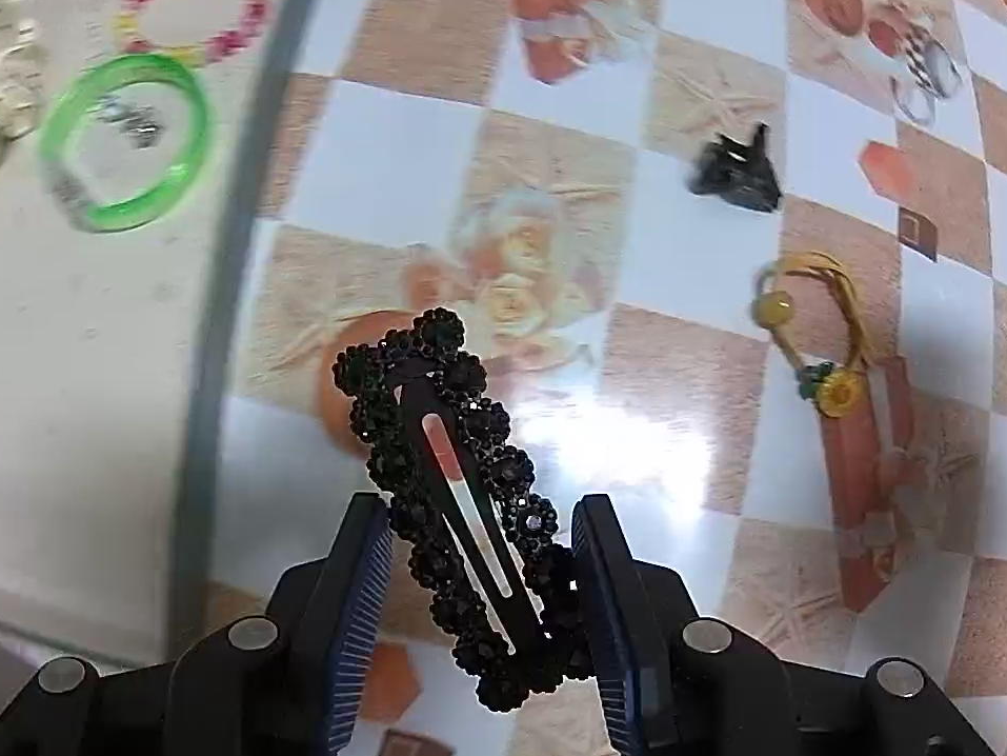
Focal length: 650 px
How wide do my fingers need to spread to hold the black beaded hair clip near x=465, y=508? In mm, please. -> around 26 millimeters
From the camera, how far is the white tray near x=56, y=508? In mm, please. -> around 203 millimeters
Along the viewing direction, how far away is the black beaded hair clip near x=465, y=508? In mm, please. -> around 120 millimeters
